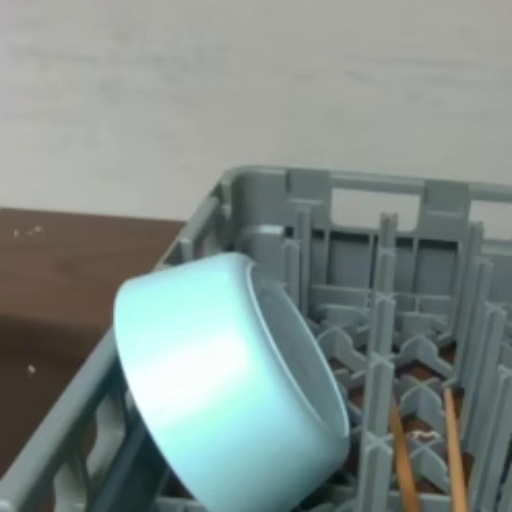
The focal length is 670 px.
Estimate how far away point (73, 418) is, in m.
0.23
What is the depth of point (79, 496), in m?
0.23
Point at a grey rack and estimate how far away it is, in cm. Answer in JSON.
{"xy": [411, 285], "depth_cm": 48.3}
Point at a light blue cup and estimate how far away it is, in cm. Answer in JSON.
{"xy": [228, 372], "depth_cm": 23.1}
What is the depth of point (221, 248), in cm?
41.6
